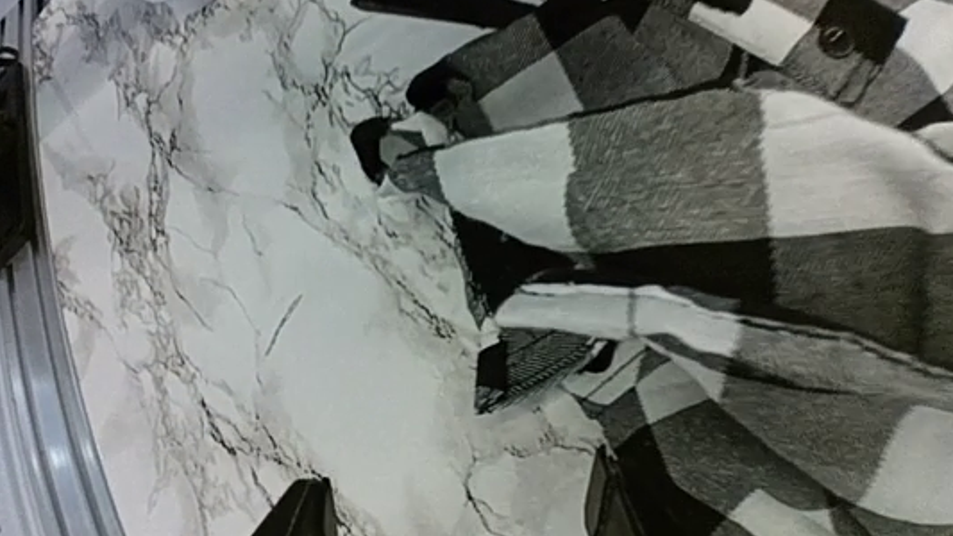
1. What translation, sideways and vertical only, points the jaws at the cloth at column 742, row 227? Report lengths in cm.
right: 5 centimeters and up: 4 centimeters
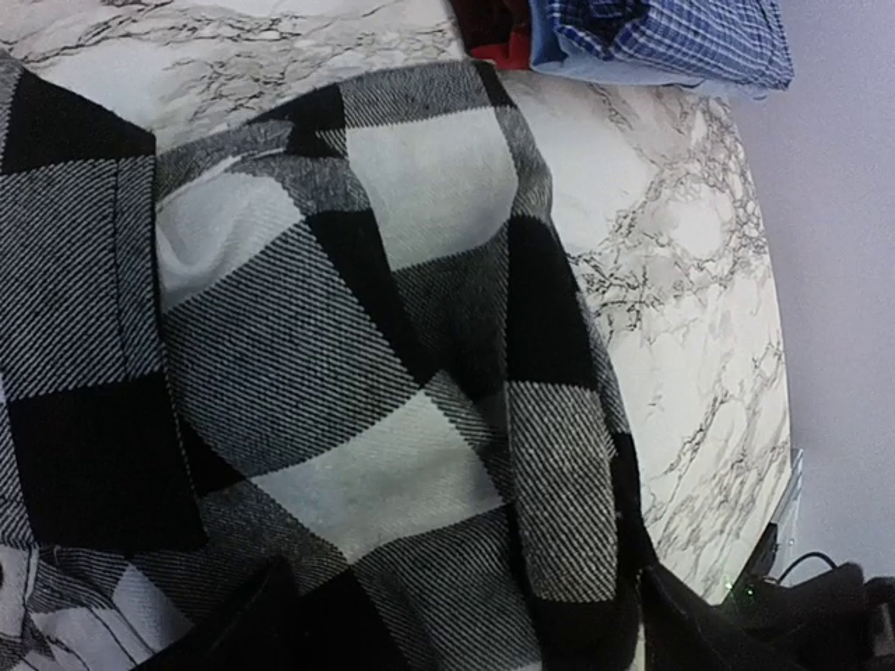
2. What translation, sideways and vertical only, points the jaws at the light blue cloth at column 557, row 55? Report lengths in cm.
right: 4 centimeters and up: 12 centimeters
